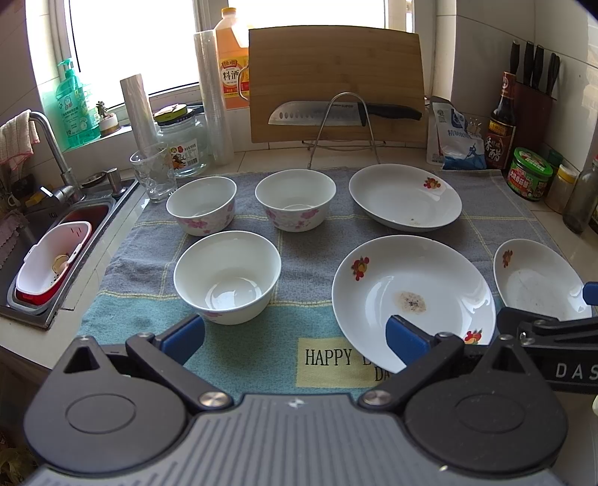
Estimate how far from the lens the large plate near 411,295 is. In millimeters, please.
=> 295 millimeters
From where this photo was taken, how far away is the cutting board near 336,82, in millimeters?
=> 466 millimeters
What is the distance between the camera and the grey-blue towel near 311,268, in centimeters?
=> 34.1 centimeters
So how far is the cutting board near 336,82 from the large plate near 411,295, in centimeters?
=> 41.3 centimeters
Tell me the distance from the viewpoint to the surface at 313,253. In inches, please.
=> 14.3 inches
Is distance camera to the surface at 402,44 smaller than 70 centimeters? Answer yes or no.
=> yes
